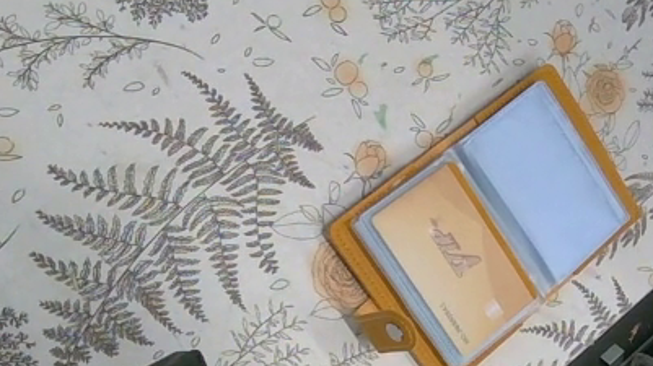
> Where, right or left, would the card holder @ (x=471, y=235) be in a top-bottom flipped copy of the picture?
right
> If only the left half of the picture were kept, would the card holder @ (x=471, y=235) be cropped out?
yes
